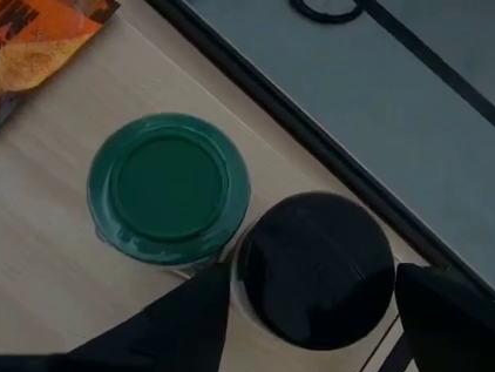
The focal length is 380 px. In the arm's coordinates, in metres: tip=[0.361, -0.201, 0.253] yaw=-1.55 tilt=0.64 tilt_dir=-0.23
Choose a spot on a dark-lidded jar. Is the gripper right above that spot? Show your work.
Dark-lidded jar: pixel (314, 270)
Where the gripper would land: (313, 278)
Gap right in the picture ≈ -0.003 m
Gap up in the picture ≈ 0.000 m
Picture right, in the arm's axes = (cos(yaw), sin(yaw)) = (cos(-1.55), sin(-1.55)) = (0.021, -1.000)
Picture up, in the arm's axes = (-sin(yaw), cos(yaw)) = (1.000, 0.021)
Move = gap right * picture right + gap up * picture up = -0.003 * (0.021, -1.000) + 0.000 * (1.000, 0.021) = (0.000, 0.003) m
Goal = tip + move = (0.361, -0.201) + (0.000, 0.003) = (0.361, -0.198) m
Distance to move = sqrt(0.000^2 + 0.003^2) = 0.003 m
Lined up (within 0.02 m)? 0.003 < 0.02, so yes
